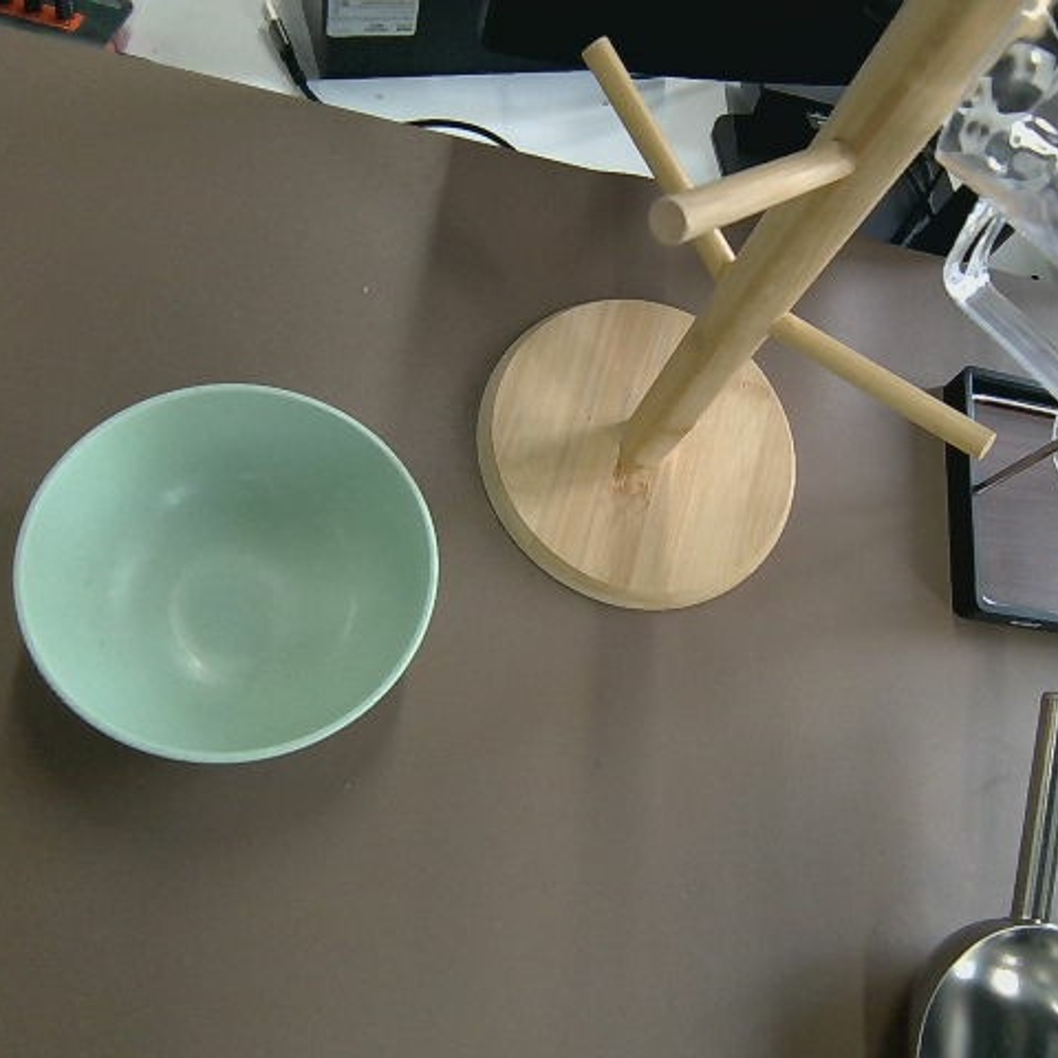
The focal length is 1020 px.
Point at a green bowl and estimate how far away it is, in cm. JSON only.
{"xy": [225, 578], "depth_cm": 38.6}
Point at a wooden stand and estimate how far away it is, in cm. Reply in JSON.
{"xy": [635, 457], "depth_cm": 44.6}
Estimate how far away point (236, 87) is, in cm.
46.9
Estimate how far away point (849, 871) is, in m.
0.435
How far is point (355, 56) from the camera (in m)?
0.593
